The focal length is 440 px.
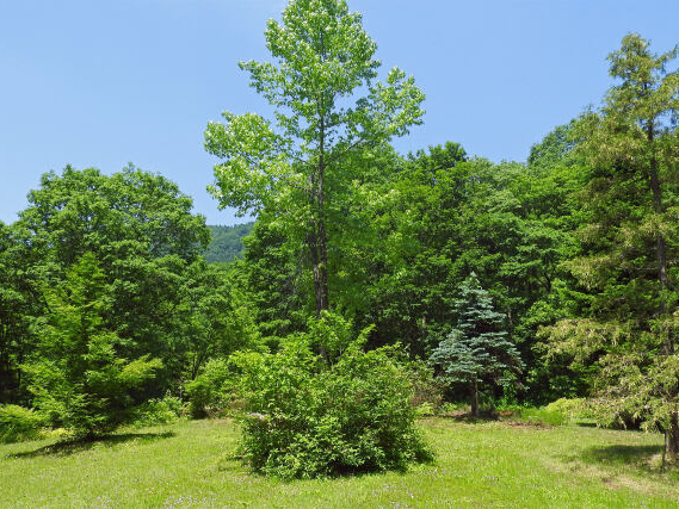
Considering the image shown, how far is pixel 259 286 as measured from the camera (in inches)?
1398

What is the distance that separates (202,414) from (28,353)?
13209 millimetres

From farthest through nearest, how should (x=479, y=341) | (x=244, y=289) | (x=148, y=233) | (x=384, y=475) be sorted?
1. (x=244, y=289)
2. (x=148, y=233)
3. (x=479, y=341)
4. (x=384, y=475)

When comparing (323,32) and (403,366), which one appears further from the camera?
(323,32)

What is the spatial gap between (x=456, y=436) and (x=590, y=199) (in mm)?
9636

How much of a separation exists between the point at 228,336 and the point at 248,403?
18.3 meters

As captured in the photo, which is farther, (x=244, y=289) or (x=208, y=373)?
(x=244, y=289)

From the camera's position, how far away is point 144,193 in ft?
95.6

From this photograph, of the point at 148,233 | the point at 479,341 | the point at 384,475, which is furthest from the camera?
the point at 148,233

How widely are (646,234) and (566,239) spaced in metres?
16.4

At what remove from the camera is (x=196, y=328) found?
2831 cm

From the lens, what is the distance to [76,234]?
2491 cm

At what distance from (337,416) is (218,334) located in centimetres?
2179

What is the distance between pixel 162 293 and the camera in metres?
26.0

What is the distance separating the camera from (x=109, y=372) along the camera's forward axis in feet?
56.9

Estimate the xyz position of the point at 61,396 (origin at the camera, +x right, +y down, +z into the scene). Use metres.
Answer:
(-10.67, 5.45, 16.88)

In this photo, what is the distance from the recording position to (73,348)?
57.4 feet

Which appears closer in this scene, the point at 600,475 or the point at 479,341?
the point at 600,475

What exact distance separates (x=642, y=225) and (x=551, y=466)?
682cm

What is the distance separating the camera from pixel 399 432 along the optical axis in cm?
1151

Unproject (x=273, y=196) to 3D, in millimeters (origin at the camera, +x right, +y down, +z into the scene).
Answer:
(-2309, -2060, 15464)

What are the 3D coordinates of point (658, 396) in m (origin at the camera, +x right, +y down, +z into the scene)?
(7.95, 3.54, 10.95)

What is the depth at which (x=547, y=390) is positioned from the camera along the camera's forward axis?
88.4 ft
